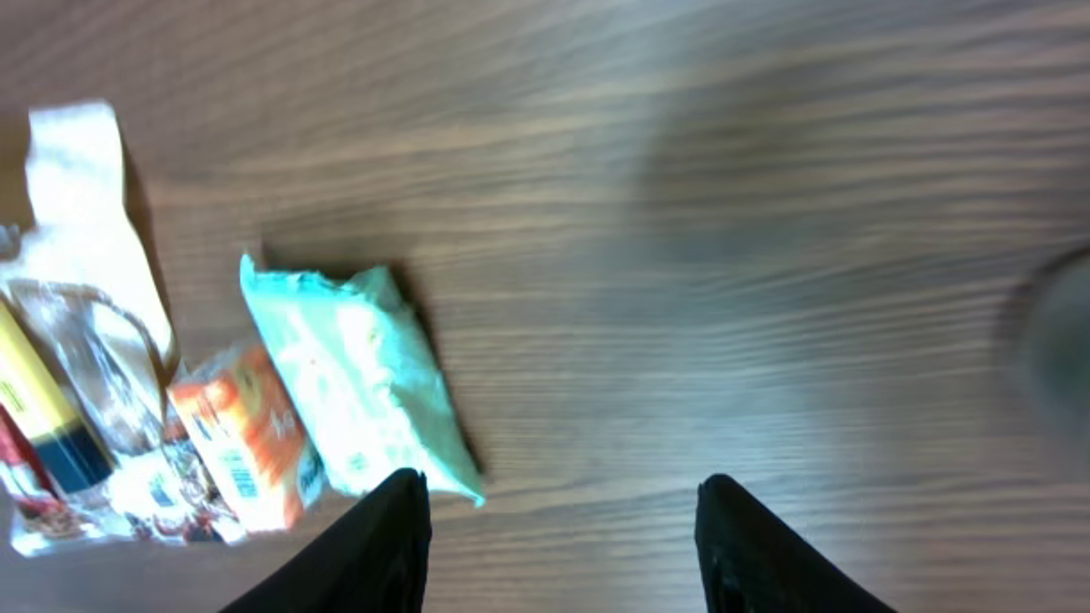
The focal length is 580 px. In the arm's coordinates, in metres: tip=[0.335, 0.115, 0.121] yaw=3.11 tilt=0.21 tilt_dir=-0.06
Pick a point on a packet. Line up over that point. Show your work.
Packet: pixel (341, 332)
Spot straight below the gripper: (647, 241)
Offset right in the image ≈ -0.109 m
Offset up in the image ≈ -0.034 m
Image right, in the arm's axes = (cos(yaw), sin(yaw)) = (cos(3.11), sin(3.11)) = (-1.000, 0.032)
Image up, in the arm's axes = (-sin(yaw), cos(yaw)) = (-0.032, -1.000)
Move = offset right × image right + offset up × image up = -0.109 × (-1.000, 0.032) + (-0.034) × (-0.032, -1.000) = (0.110, 0.031) m
Target = tip + move = (0.335, 0.115) + (0.110, 0.031) = (0.445, 0.146) m
Distance to move = √(0.110² + 0.031²) = 0.114 m
Lined up to begin with (within 0.02 m)? 0.114 ≥ 0.02, so no
